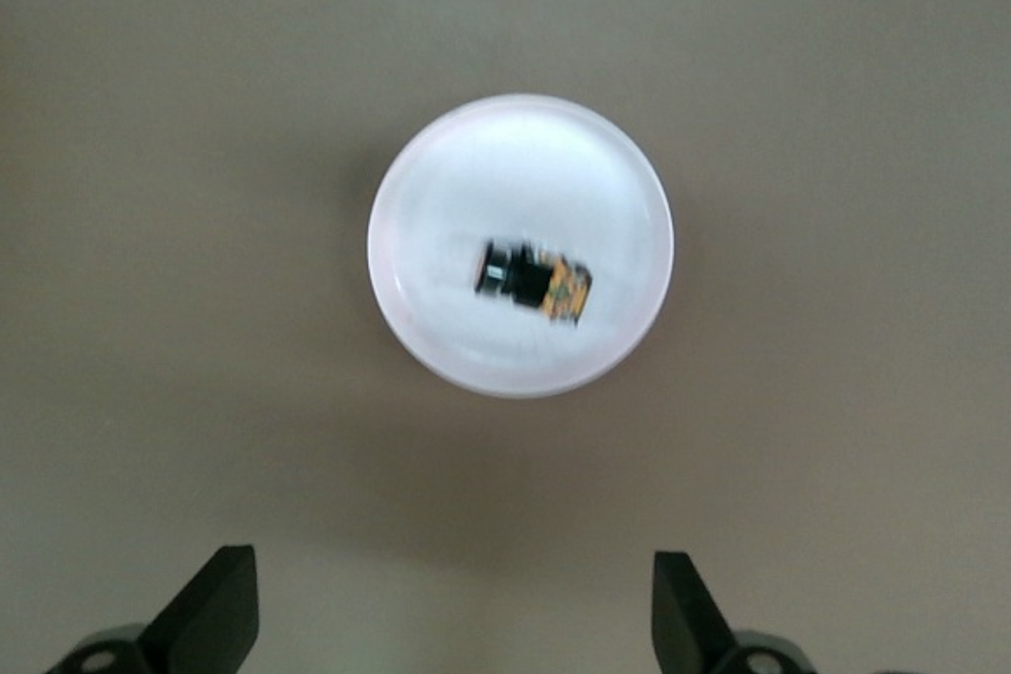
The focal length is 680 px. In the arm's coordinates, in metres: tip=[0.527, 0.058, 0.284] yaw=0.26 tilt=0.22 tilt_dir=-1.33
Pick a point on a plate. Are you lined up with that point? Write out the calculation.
Plate: pixel (449, 191)
Going straight down, the gripper lands at: (483, 285)
Error right in the image: about -0.019 m
Error up in the image: about 0.052 m
Image right, in the arm's axes = (cos(yaw), sin(yaw)) = (cos(0.26), sin(0.26)) = (0.966, 0.257)
Image up, in the arm's axes = (-sin(yaw), cos(yaw)) = (-0.257, 0.966)
Move = error right * image right + error up * image up = -0.019 * (0.966, 0.257) + 0.052 * (-0.257, 0.966) = (-0.032, 0.045) m
Target = tip + move = (0.527, 0.058) + (-0.032, 0.045) = (0.495, 0.103) m
Length of the move = sqrt((-0.032)^2 + 0.045^2) = 0.055 m
Lined up (within 0.02 m)? 0.055 >= 0.02, so no
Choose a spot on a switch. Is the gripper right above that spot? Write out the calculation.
Switch: pixel (536, 280)
Going straight down, the gripper lands at: (483, 285)
Error right in the image: about 0.032 m
Error up in the image: about 0.002 m
Image right, in the arm's axes = (cos(yaw), sin(yaw)) = (cos(0.26), sin(0.26)) = (0.966, 0.257)
Image up, in the arm's axes = (-sin(yaw), cos(yaw)) = (-0.257, 0.966)
Move = error right * image right + error up * image up = 0.032 * (0.966, 0.257) + 0.002 * (-0.257, 0.966) = (0.030, 0.010) m
Target = tip + move = (0.527, 0.058) + (0.030, 0.010) = (0.557, 0.068) m
Length of the move = sqrt(0.030^2 + 0.010^2) = 0.032 m
Lined up (within 0.02 m)? 0.032 >= 0.02, so no
